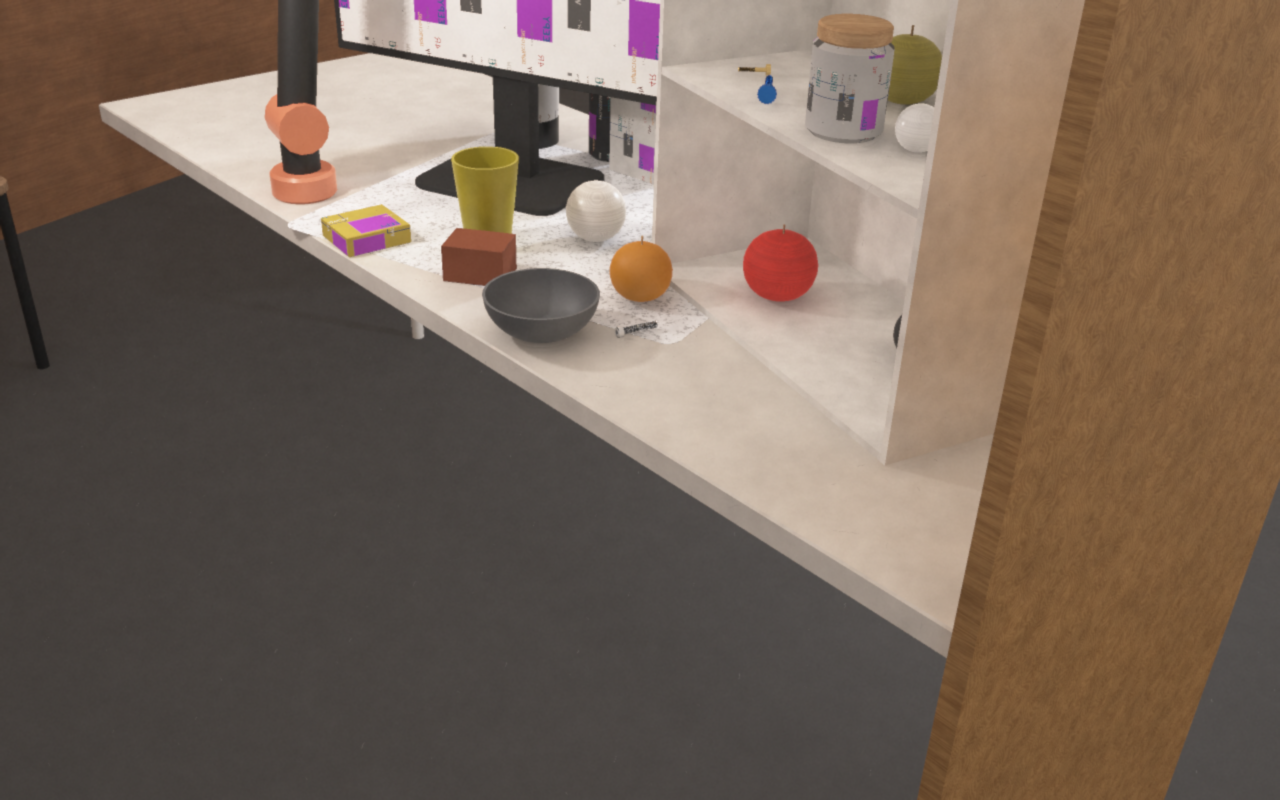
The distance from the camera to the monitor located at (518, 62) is 1.6 meters.
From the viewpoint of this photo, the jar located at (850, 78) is 1.1 meters away.
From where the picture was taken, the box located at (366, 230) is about 1.5 meters away.
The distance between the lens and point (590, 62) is 1.5 meters.
